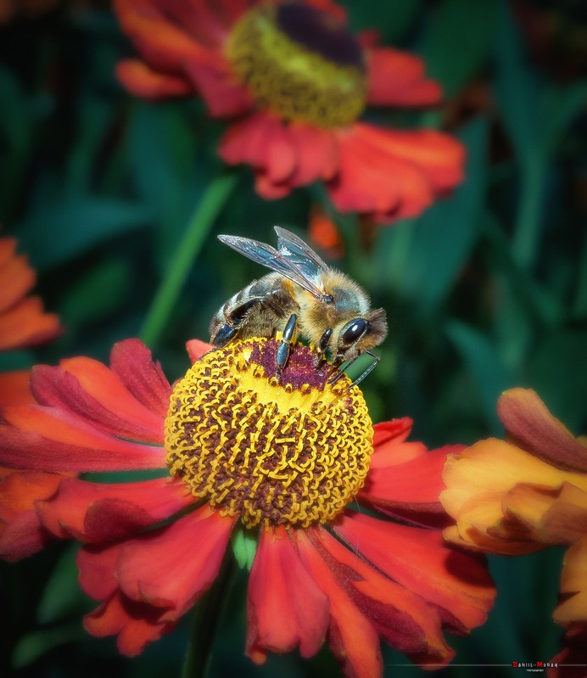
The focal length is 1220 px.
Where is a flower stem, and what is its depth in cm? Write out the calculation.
Pixel: (186, 255)
Endpoints: (145, 342), (225, 172)
Apparent size = √((225 - 145)² + (342 - 172)²) = 188 px
Real size ≈ 1.9 cm
Depth = focal length · real size / apparent size = 1220 · 1.9 / 188 = 12.3 cm
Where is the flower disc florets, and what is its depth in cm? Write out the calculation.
Pixel: (269, 435)
Endpoints: (170, 400), (366, 473)
Apparent size = √((366 - 170)² + (473 - 400)²) = 209 px
Real size ≈ 1.5 cm
Depth = focal length · real size / apparent size = 1220 · 1.5 / 209 = 8.8 cm
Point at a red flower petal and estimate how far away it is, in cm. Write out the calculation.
Pixel: (424, 567)
Endpoints: (343, 518), (490, 607)
Apparent size = √((490 - 343)² + (607 - 518)²) = 172 px
Real size ≈ 1.2 cm
Depth = focal length · real size / apparent size = 1220 · 1.2 / 172 = 8.5 cm
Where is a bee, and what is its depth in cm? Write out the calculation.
Pixel: (301, 305)
Endpoints: (218, 238), (382, 339)
Apparent size = √((382 - 218)² + (339 - 238)²) = 193 px
Real size ≈ 1.6 cm
Depth = focal length · real size / apparent size = 1220 · 1.6 / 193 = 10.1 cm
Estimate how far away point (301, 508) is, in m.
0.088
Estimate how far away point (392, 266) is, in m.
0.165
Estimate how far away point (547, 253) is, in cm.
17.8
